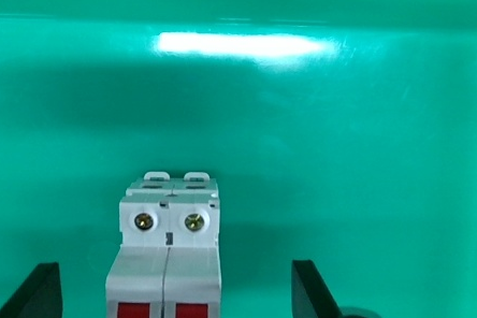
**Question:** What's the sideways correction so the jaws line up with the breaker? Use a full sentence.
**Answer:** The side-to-side move that centers the gripper on the breaker is 1 mm left.

